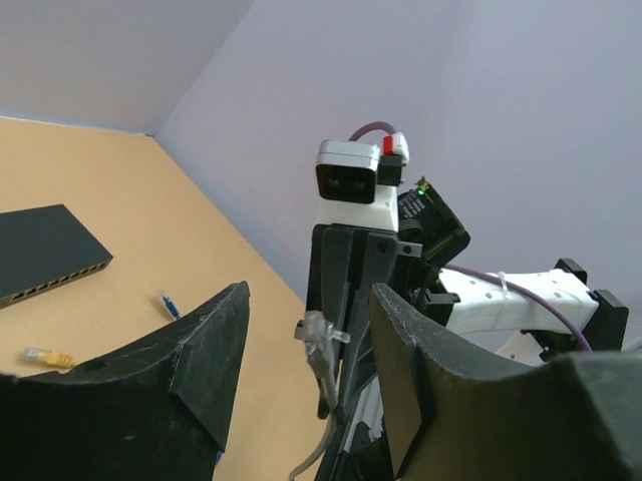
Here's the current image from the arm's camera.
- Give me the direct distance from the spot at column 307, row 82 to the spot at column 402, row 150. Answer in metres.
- 0.617 m.
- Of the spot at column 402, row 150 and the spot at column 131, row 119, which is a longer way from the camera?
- The spot at column 131, row 119.
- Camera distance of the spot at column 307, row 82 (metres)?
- 0.823 m.
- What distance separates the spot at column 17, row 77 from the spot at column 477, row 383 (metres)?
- 0.748 m.
